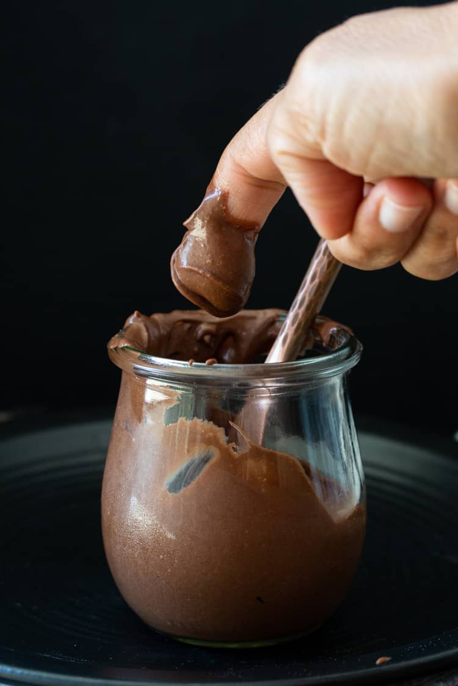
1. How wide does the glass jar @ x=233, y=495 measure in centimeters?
About 7.2 cm.
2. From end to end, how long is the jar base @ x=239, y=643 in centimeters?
About 4.4 cm.
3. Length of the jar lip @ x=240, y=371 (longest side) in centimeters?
About 6.2 cm.
